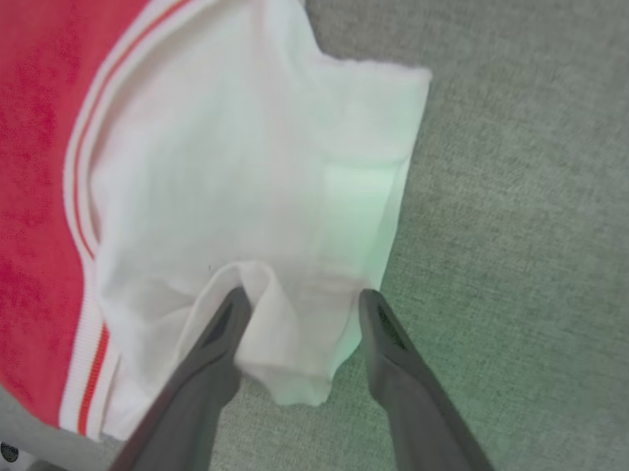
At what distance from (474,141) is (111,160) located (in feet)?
0.330

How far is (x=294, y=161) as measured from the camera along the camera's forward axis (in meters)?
0.101

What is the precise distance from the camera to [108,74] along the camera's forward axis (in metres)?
0.100

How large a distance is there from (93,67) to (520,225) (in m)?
0.129

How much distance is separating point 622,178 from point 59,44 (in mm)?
163

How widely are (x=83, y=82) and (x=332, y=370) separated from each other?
0.114 meters

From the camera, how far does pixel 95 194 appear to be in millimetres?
104

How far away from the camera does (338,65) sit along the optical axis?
97 millimetres

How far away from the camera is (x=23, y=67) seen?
10.6cm

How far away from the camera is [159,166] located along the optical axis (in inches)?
3.78

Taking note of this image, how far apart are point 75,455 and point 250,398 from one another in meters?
0.079

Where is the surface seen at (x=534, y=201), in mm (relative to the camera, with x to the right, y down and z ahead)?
(60, -9, 98)

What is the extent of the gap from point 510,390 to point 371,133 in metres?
0.085

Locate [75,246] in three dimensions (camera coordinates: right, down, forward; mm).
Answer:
(-78, 3, 111)

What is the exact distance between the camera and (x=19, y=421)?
0.126 meters

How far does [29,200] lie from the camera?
0.112 m

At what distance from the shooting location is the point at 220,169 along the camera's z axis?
0.331ft

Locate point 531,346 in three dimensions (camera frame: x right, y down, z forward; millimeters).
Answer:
(63, 32, 101)
